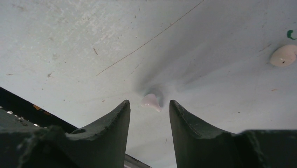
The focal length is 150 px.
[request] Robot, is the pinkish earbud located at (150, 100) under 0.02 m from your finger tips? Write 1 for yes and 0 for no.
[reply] 1
